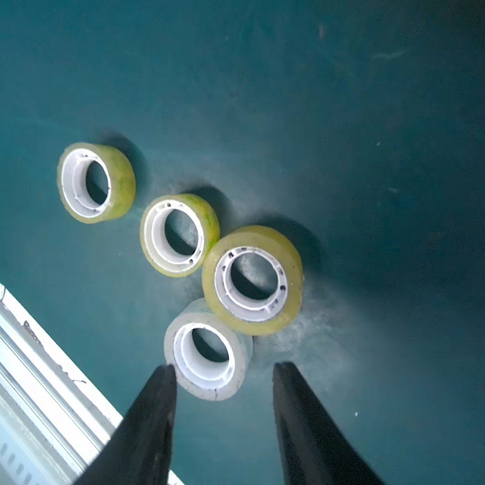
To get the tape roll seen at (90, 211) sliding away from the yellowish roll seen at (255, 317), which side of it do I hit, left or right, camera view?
right
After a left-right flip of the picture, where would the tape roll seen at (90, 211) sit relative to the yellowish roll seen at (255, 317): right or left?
right
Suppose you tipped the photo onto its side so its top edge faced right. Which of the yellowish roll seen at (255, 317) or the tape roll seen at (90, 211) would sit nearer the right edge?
the tape roll
